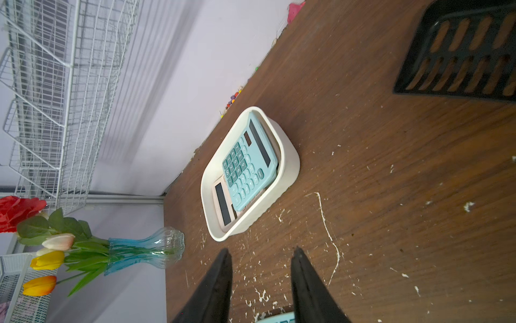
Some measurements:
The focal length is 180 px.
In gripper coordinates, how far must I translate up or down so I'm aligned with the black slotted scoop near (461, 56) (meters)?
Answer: 0.09 m up
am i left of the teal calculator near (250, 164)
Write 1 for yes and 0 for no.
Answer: 0
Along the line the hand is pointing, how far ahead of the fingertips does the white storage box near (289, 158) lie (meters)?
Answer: around 0.19 m
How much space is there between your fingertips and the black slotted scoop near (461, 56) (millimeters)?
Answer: around 284 mm
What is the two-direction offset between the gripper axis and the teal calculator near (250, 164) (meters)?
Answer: 0.02 m left, 0.07 m down
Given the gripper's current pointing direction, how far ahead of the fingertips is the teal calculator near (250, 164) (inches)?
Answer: around 9 in
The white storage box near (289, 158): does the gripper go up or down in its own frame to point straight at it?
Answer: down
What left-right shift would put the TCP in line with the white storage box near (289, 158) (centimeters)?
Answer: 4 cm right
